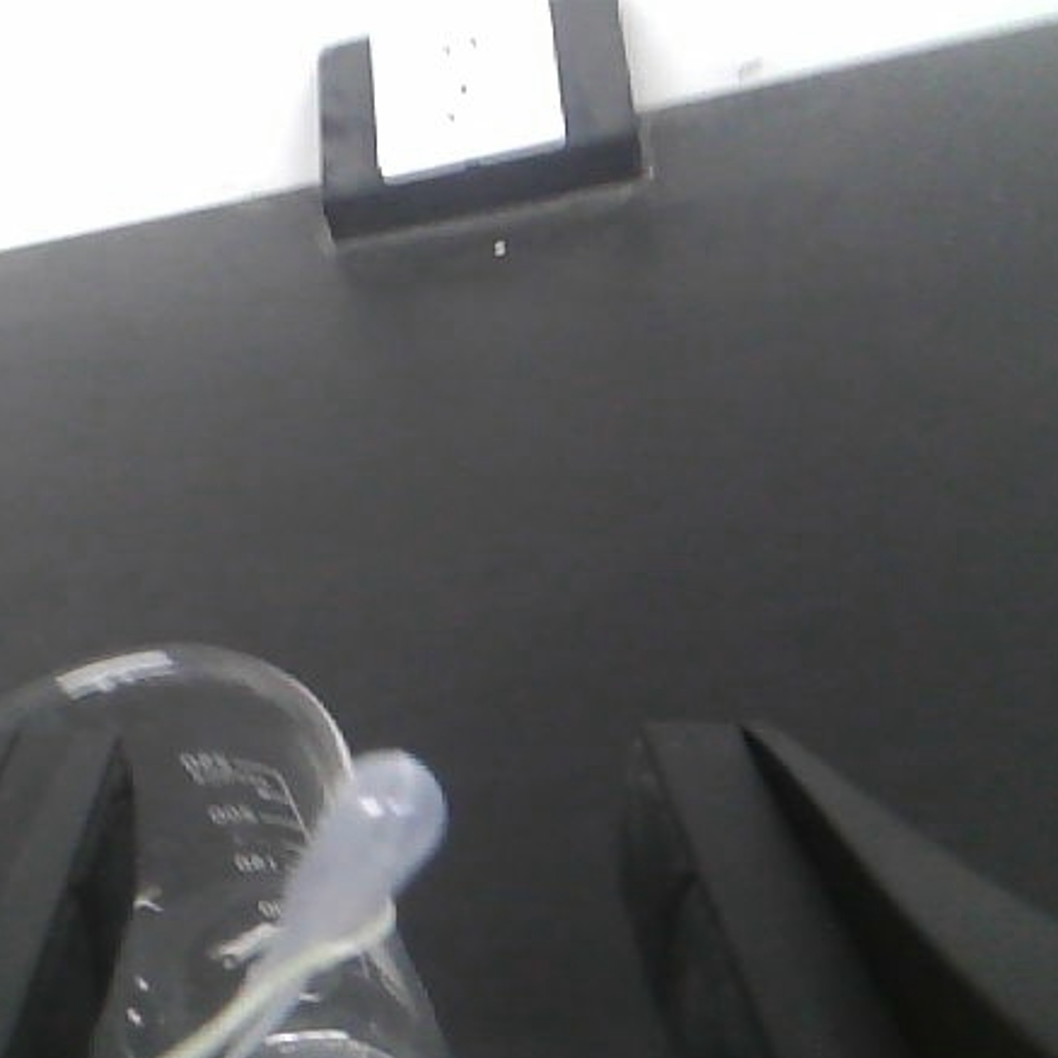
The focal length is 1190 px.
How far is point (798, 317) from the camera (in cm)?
41.3
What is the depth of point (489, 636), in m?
0.325
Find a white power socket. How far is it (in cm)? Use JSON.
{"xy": [464, 85], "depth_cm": 55.1}
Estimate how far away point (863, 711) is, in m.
0.273
